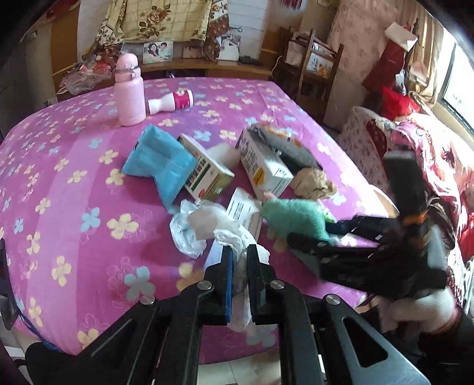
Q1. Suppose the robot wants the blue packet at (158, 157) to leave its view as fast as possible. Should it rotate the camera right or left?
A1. Right.

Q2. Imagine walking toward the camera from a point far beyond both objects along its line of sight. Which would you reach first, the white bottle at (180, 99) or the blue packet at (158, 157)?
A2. The white bottle.

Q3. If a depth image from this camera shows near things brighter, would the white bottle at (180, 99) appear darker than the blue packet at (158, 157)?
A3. Yes.

